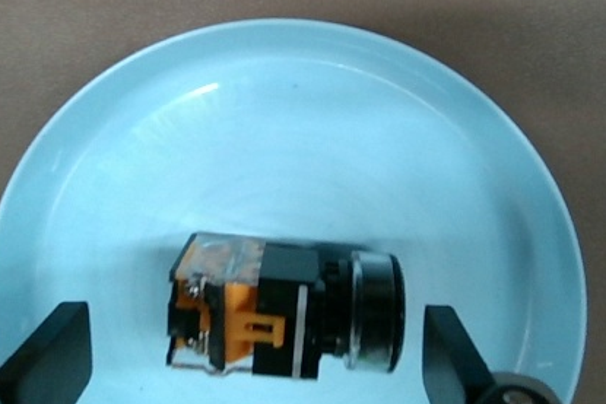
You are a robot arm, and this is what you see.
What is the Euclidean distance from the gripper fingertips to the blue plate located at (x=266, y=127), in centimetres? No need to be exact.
approximately 6 cm
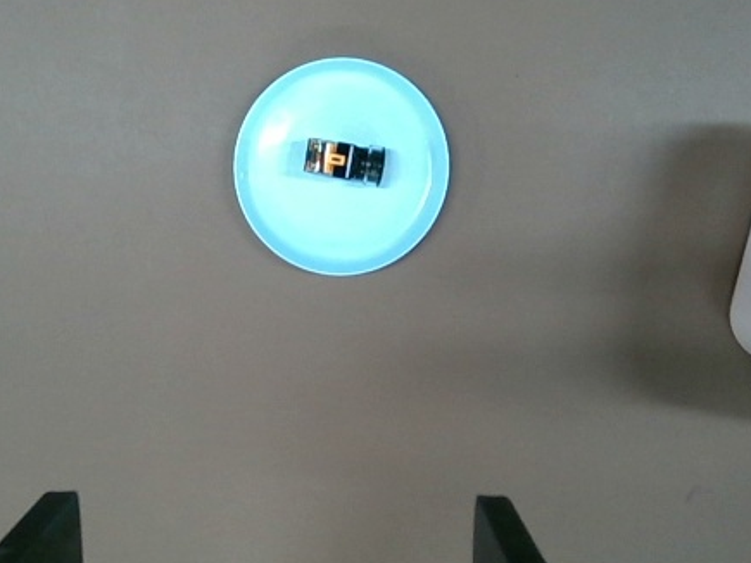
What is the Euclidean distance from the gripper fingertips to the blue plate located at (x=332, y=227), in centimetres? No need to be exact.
approximately 45 cm
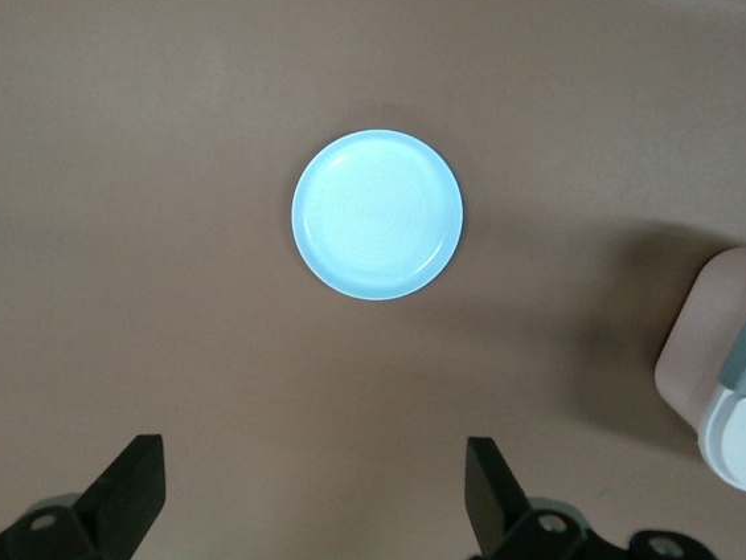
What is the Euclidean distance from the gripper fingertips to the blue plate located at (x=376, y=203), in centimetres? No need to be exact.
approximately 43 cm
